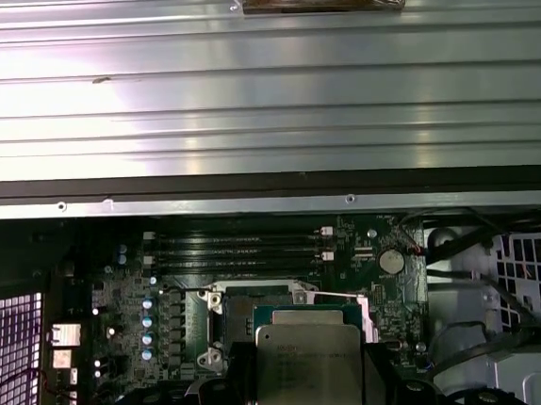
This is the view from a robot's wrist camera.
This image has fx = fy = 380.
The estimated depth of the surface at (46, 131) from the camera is 37.1 cm.
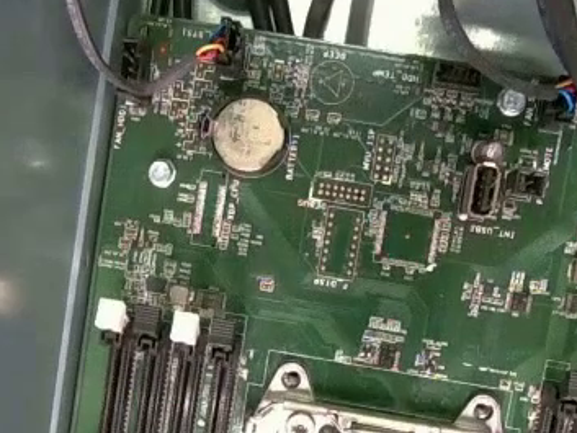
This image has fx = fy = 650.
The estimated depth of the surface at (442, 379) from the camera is 18.1 cm.
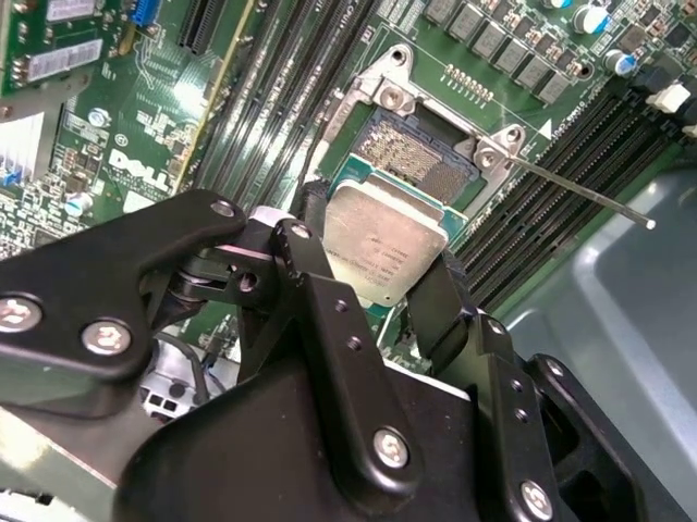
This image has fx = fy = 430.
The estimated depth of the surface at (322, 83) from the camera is 16.5 cm.
